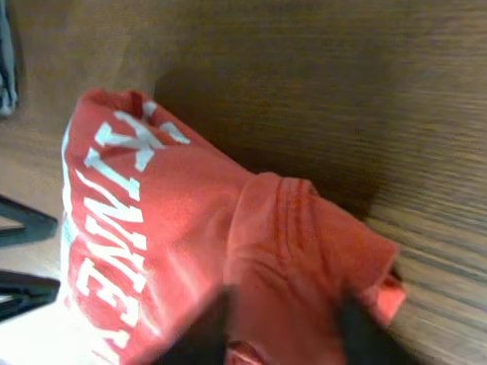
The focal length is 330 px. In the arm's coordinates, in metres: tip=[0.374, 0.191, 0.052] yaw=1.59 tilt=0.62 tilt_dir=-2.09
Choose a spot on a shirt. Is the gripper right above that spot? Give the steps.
Shirt: pixel (166, 233)
Spot straight below the gripper: (284, 302)
Gap right in the image ~ -0.063 m
Gap up in the image ~ 0.008 m
Image right, in the arm's axes = (cos(yaw), sin(yaw)) = (cos(1.59), sin(1.59)) = (-0.019, 1.000)
Image up, in the arm's axes = (-sin(yaw), cos(yaw)) = (-1.000, -0.019)
Move = gap right * image right + gap up * image up = -0.063 * (-0.019, 1.000) + 0.008 * (-1.000, -0.019) = (-0.007, -0.063) m
New position = tip + move = (0.374, 0.191) + (-0.007, -0.063) = (0.367, 0.128) m
Distance to move = sqrt((-0.007)**2 + (-0.063)**2) = 0.063 m
Lined up (within 0.02 m)? 0.063 >= 0.02, so no
